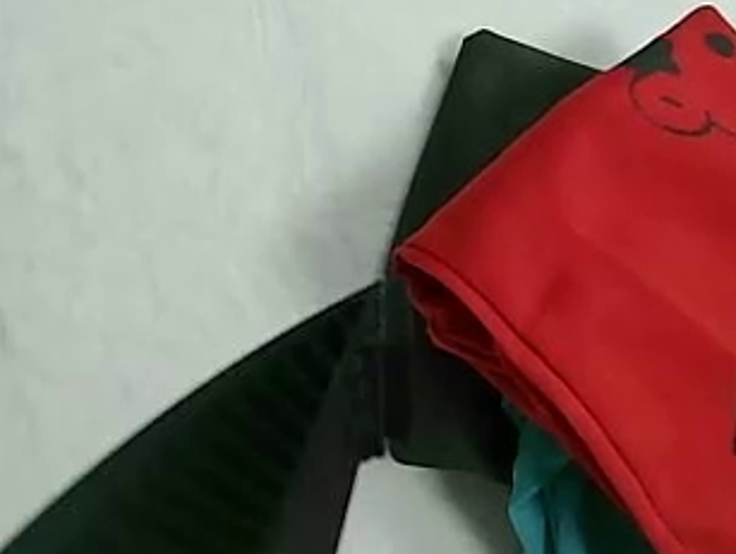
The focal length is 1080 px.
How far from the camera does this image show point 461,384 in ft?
1.063

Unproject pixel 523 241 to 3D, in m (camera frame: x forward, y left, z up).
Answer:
(0.289, -0.042, 0.009)

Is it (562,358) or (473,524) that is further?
(473,524)

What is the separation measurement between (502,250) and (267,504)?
19.6cm

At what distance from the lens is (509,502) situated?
343 mm

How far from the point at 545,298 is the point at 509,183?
35 mm

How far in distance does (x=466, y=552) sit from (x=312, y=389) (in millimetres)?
237

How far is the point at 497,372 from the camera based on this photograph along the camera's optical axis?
0.971 feet

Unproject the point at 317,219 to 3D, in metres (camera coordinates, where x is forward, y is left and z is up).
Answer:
(0.359, 0.017, 0.019)

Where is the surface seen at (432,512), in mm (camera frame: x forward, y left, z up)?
(341, -20, -72)

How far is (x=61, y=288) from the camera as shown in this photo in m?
0.347

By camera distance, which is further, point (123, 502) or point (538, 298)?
point (538, 298)

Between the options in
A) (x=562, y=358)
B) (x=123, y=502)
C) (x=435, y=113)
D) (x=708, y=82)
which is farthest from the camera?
(x=435, y=113)

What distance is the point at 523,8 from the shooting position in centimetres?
38.1

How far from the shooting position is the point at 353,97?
369mm

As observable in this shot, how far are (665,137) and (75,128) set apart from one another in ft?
0.619

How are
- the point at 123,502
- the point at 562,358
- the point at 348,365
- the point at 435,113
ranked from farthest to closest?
the point at 435,113, the point at 562,358, the point at 348,365, the point at 123,502

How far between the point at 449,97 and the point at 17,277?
0.148m

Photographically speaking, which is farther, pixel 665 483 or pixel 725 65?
pixel 725 65

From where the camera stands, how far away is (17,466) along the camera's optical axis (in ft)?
1.099

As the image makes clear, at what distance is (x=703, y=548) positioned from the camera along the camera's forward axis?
0.283 meters

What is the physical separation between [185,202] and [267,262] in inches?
1.30

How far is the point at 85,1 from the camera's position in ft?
1.212
